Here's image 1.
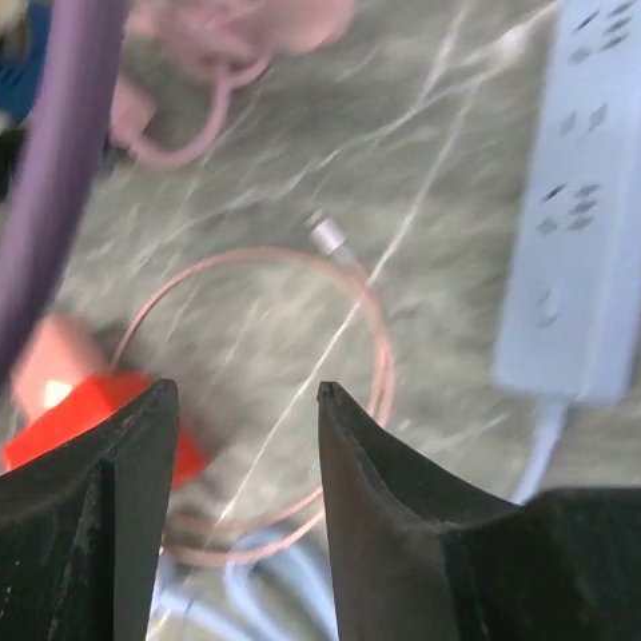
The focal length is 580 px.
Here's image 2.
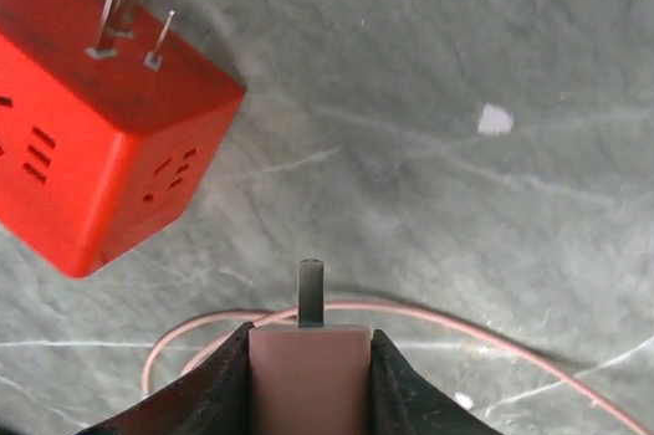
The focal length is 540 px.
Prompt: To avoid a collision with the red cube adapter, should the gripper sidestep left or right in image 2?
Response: Right.

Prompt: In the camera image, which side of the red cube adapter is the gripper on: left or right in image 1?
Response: Right.

